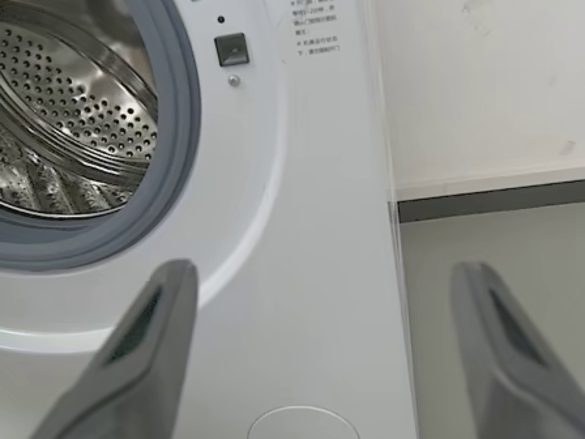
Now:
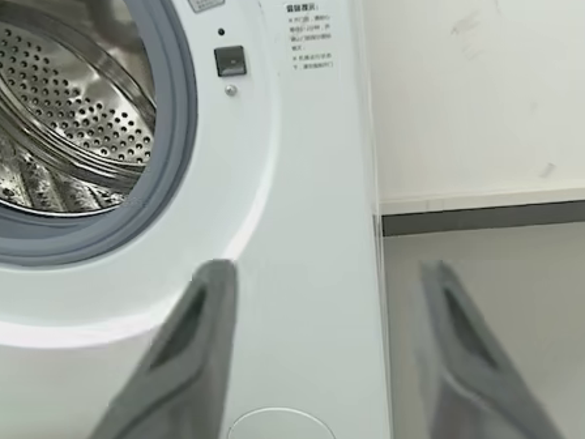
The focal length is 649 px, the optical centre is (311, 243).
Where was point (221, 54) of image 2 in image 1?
[222, 42]
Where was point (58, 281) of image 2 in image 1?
[68, 285]
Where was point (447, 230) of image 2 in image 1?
[465, 214]
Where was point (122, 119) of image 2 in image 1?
[127, 115]
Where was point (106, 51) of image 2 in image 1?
[108, 46]
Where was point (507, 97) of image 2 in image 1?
[522, 74]
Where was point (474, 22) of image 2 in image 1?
out of view
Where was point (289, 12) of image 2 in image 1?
out of view
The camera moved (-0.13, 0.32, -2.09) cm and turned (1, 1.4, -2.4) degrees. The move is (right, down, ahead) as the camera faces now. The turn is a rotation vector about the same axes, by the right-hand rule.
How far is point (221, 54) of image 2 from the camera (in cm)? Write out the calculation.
In image 1: (222, 42)
Lens distortion: small
Without the rotation = (222, 42) rotated by (-1, -1.4, 2.4) degrees = (215, 50)
Shift in x = 215 - 221 = -6 px, too small to triangulate
Depth ~ 49.2 cm
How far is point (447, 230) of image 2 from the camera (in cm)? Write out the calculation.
In image 1: (465, 214)
Lens distortion: small
Without the rotation = (465, 214) rotated by (-1, -1.4, 2.4) degrees = (449, 232)
Shift in x = 449 - 447 = 2 px, too small to triangulate
Depth ~ 120.6 cm
